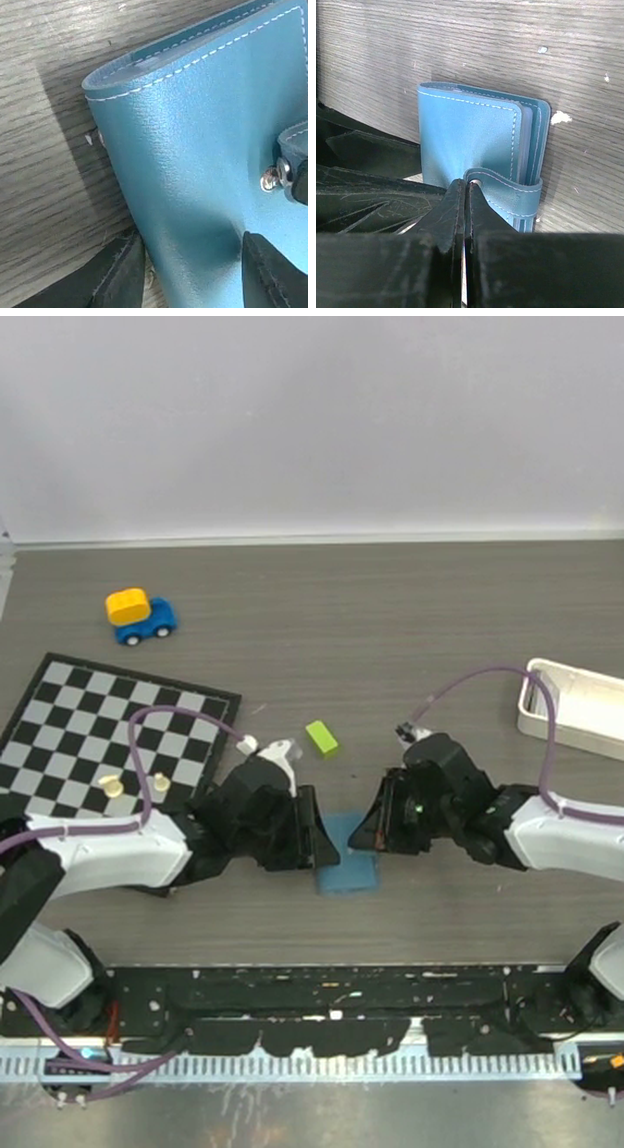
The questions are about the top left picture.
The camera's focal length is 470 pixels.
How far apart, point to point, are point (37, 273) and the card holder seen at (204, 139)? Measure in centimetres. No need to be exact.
Approx. 6 centimetres.

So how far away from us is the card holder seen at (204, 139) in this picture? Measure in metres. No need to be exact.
Approx. 0.13 metres.

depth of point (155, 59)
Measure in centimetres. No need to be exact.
Approx. 13 centimetres.

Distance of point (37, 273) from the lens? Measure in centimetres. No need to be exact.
Approx. 14 centimetres.

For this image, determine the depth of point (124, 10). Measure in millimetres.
Approx. 130 millimetres.

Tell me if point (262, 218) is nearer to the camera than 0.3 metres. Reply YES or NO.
YES.

